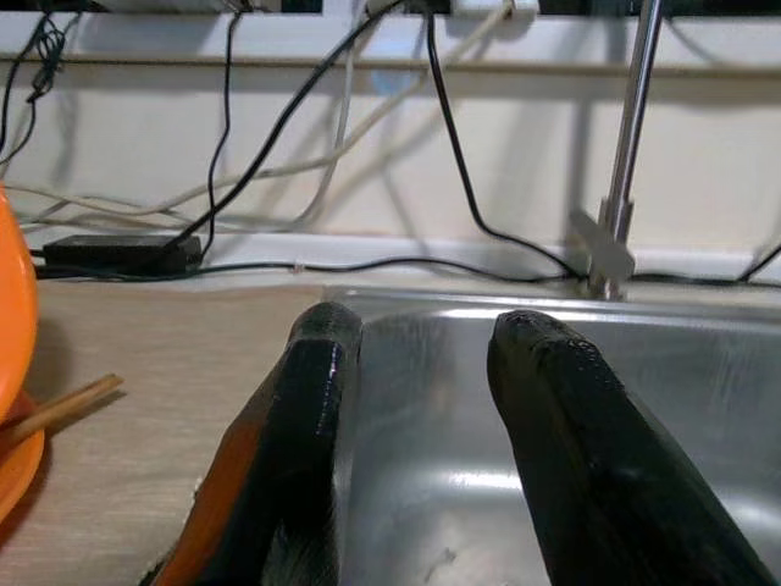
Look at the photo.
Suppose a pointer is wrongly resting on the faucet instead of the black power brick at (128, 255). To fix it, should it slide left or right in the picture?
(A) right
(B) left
B
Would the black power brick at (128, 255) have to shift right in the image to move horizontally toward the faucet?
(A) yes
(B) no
A
